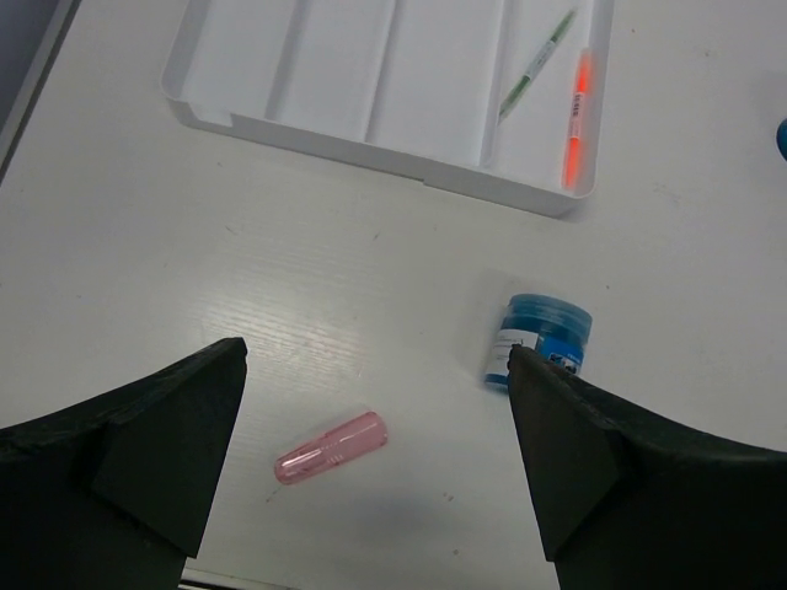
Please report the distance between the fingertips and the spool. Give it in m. 0.217 m
